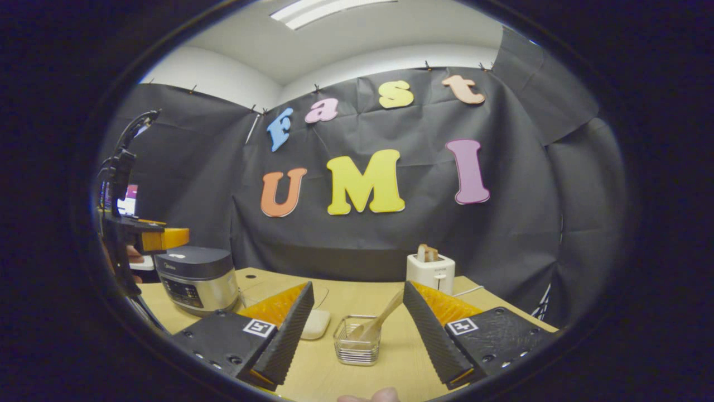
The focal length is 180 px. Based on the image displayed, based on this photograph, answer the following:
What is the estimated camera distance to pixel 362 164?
0.790m

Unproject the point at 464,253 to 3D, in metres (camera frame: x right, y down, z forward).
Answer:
(0.445, 0.164, 0.632)

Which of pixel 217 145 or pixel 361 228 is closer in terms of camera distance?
pixel 361 228

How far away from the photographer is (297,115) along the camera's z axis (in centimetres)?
104.6

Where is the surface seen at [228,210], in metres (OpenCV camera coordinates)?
(-0.867, -0.056, 1.049)

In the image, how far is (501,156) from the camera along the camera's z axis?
540 millimetres

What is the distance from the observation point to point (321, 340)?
0.315 m

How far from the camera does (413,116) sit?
71.7cm

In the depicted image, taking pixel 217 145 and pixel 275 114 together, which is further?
pixel 275 114

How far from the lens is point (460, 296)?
0.502 meters

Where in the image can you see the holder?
(357, 346)

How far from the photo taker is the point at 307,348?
276 mm

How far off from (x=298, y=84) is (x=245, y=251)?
239.3 cm

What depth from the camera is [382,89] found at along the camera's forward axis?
79.8 cm

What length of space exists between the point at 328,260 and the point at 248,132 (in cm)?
134.8

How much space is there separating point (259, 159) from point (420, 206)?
109.3 centimetres

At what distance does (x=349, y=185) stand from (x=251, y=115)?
130.7 centimetres

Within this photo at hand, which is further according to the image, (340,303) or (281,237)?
(281,237)
